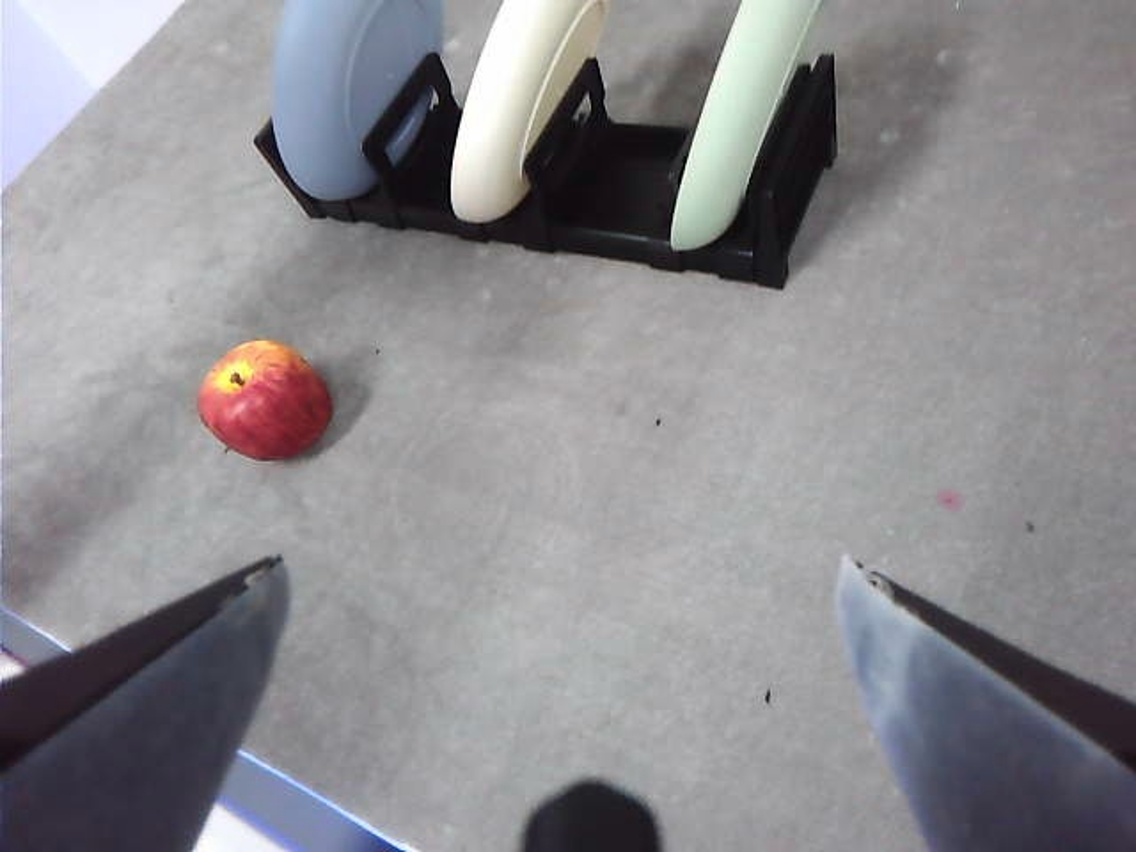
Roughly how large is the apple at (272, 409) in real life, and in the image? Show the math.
Physical size: about 7.6 cm
Edges: (221, 358), (309, 446)
Size in pixels = sqrt((309 - 221)^2 + (446 - 358)^2) = 124 px
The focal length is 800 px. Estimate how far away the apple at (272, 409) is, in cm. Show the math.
Depth = focal length * physical size / size in pixels = 800 * 7.6 / 124 = 49.0 cm
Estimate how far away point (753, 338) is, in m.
0.479
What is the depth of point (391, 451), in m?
0.509
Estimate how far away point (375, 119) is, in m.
0.569
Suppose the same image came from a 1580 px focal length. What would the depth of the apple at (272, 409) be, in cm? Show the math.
Depth = focal length * physical size / size in pixels = 1580 * 7.6 / 124 = 96.8 cm
